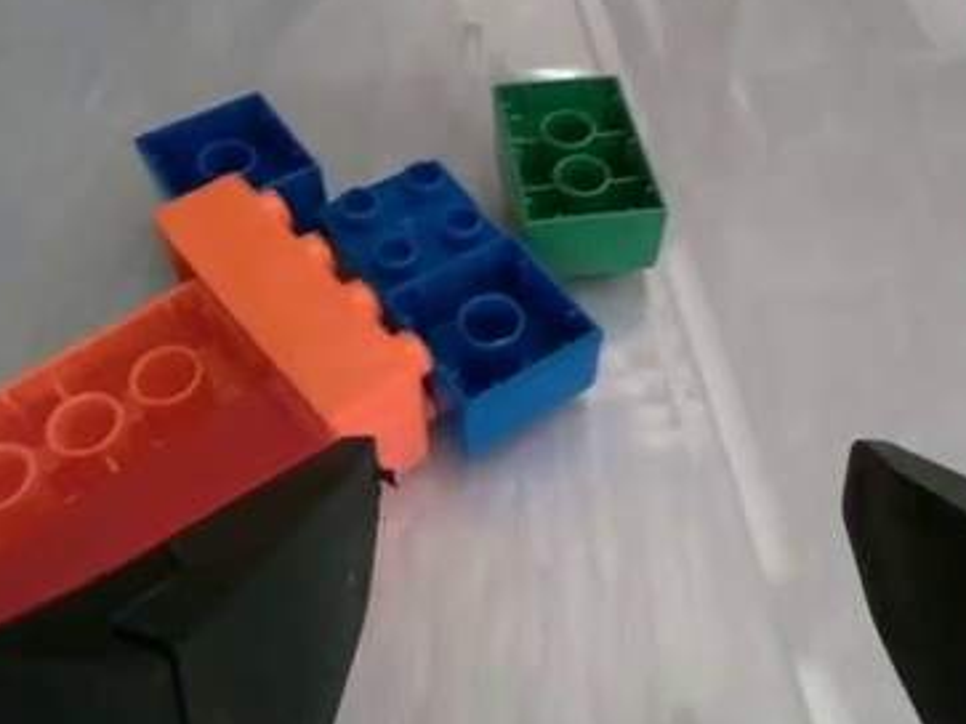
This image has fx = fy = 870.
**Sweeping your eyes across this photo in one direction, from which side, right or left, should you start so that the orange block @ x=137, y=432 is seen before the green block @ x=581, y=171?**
left

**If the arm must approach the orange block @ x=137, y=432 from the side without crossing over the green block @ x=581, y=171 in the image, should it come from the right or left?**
left

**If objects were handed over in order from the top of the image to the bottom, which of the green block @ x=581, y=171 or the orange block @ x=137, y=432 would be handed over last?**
the orange block

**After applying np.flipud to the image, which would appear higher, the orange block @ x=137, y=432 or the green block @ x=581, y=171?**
the orange block

